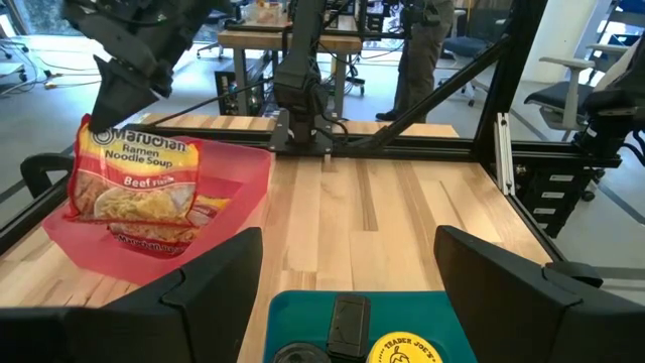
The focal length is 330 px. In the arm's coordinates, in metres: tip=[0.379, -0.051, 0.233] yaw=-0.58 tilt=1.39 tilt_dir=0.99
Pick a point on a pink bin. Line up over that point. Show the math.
Pink bin: at (128, 268)
Going straight down, the gripper lands: below the picture
Offset right in the picture: about -0.228 m
Offset up in the picture: about 0.184 m
Picture right, in the arm's axes = (cos(yaw), sin(yaw)) = (cos(-0.58), sin(-0.58)) = (0.836, -0.548)
Picture up, in the arm's axes = (-sin(yaw), cos(yaw)) = (0.548, 0.836)
Move = offset right * picture right + offset up * picture up = -0.228 * (0.836, -0.548) + 0.184 * (0.548, 0.836) = (-0.090, 0.279) m
Goal = tip + move = (0.379, -0.051) + (-0.090, 0.279) = (0.289, 0.228) m
Distance to move = sqrt((-0.090)^2 + 0.279^2) = 0.293 m
Lined up before the move (within 0.02 m)? 0.293 >= 0.02, so no
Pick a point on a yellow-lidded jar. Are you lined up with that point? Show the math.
Yellow-lidded jar: at (401, 347)
Going straight down, the gripper lands: below the picture
Offset right in the picture: about 0.044 m
Offset up in the picture: about 0.047 m
Picture right, in the arm's axes = (cos(yaw), sin(yaw)) = (cos(-0.58), sin(-0.58)) = (0.836, -0.548)
Picture up, in the arm's axes = (-sin(yaw), cos(yaw)) = (0.548, 0.836)
Move = offset right * picture right + offset up * picture up = 0.044 * (0.836, -0.548) + 0.047 * (0.548, 0.836) = (0.063, 0.015) m
Goal = tip + move = (0.379, -0.051) + (0.063, 0.015) = (0.442, -0.036) m
Distance to move = sqrt(0.063^2 + 0.015^2) = 0.065 m
Lined up (within 0.02 m)? 0.065 >= 0.02, so no
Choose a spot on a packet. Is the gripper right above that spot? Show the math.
Packet: at (133, 183)
Going straight down, the gripper lands: below the picture
Offset right in the picture: about -0.219 m
Offset up in the picture: about 0.225 m
Picture right, in the arm's axes = (cos(yaw), sin(yaw)) = (cos(-0.58), sin(-0.58)) = (0.836, -0.548)
Picture up, in the arm's axes = (-sin(yaw), cos(yaw)) = (0.548, 0.836)
Move = offset right * picture right + offset up * picture up = -0.219 * (0.836, -0.548) + 0.225 * (0.548, 0.836) = (-0.060, 0.308) m
Goal = tip + move = (0.379, -0.051) + (-0.060, 0.308) = (0.319, 0.257) m
Distance to move = sqrt((-0.060)^2 + 0.308^2) = 0.314 m
Lined up (within 0.02 m)? 0.314 >= 0.02, so no
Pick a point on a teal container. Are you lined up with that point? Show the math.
Teal container: at (417, 313)
Going straight down, the gripper lands: below the picture
Offset right in the picture: about 0.084 m
Offset up in the picture: about 0.125 m
Picture right, in the arm's axes = (cos(yaw), sin(yaw)) = (cos(-0.58), sin(-0.58)) = (0.836, -0.548)
Picture up, in the arm's axes = (-sin(yaw), cos(yaw)) = (0.548, 0.836)
Move = offset right * picture right + offset up * picture up = 0.084 * (0.836, -0.548) + 0.125 * (0.548, 0.836) = (0.139, 0.058) m
Goal = tip + move = (0.379, -0.051) + (0.139, 0.058) = (0.518, 0.007) m
Distance to move = sqrt(0.139^2 + 0.058^2) = 0.151 m
Lined up (within 0.02 m)? 0.151 >= 0.02, so no
